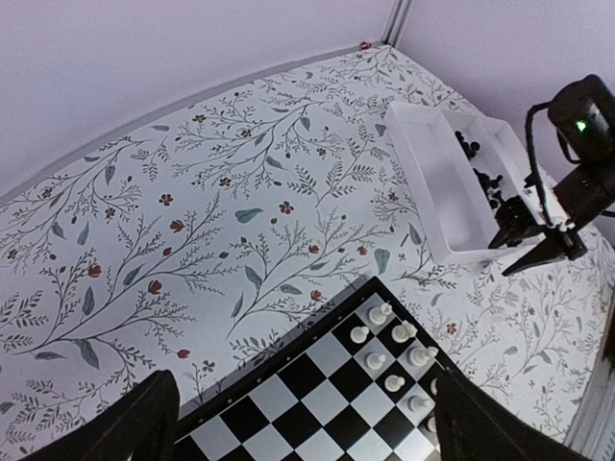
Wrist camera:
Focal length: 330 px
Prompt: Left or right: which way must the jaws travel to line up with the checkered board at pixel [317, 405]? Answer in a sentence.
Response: With the gripper as reference, the checkered board at pixel [317, 405] sits to the right.

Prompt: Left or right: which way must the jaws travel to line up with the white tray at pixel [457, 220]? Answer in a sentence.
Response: With the gripper as reference, the white tray at pixel [457, 220] sits to the right.

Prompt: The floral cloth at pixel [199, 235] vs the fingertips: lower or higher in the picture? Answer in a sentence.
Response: The floral cloth at pixel [199, 235] is higher in the picture.

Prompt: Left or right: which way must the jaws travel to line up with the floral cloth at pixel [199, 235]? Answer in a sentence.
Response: With the gripper as reference, the floral cloth at pixel [199, 235] sits to the left.

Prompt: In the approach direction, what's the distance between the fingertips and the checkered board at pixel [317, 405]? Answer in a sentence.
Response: The approach-axis offset between the TCP and the checkered board at pixel [317, 405] is 10 centimeters.

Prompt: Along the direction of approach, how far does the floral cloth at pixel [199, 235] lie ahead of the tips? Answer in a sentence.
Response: Counting only the direction the gripper points, the floral cloth at pixel [199, 235] is ahead of the jaw tips by 24 centimeters.

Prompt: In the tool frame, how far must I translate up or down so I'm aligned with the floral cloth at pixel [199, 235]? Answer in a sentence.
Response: In the end effector's frame, the vertical correction needed to align with the floral cloth at pixel [199, 235] is 7 centimeters down.

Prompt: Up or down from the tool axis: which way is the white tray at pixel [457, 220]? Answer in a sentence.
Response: In the end effector's frame, pointing straight at the white tray at pixel [457, 220] requires the gripper to move down.

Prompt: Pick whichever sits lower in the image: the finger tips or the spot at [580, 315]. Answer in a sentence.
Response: The finger tips are lower in the image.

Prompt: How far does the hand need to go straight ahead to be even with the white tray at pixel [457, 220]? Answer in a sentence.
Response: To be level with the white tray at pixel [457, 220], the gripper must still advance 31 centimeters.

